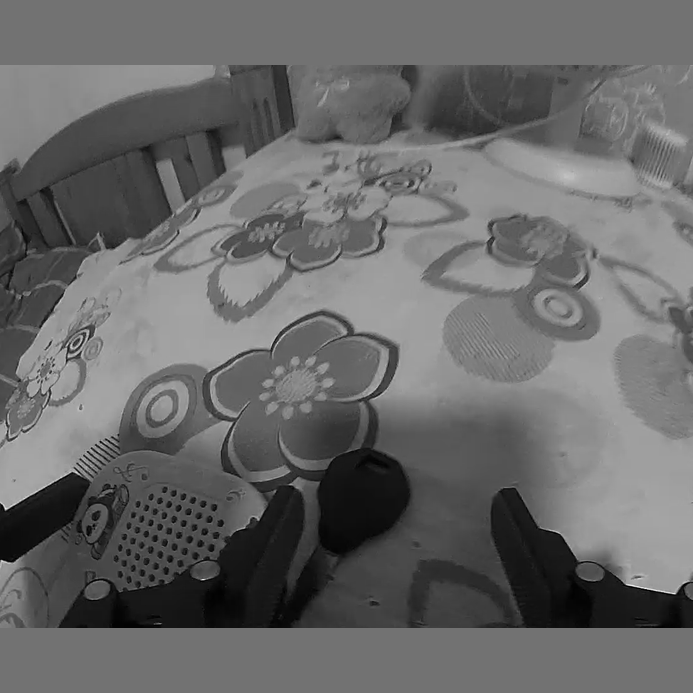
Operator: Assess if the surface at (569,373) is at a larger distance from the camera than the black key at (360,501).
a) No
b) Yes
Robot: b
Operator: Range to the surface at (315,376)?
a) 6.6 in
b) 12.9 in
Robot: a
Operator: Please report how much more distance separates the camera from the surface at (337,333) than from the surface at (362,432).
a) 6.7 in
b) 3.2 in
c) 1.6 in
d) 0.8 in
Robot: c
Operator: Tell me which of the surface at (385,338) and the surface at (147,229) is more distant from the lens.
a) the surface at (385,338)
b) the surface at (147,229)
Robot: b
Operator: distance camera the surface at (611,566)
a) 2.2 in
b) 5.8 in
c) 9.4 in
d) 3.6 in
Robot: d
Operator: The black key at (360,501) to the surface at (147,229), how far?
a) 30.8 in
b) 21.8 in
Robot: a
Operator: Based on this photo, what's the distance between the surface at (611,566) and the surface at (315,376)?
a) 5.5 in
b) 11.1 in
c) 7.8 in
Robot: a
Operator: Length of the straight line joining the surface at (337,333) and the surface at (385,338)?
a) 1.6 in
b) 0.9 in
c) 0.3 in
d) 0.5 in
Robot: b
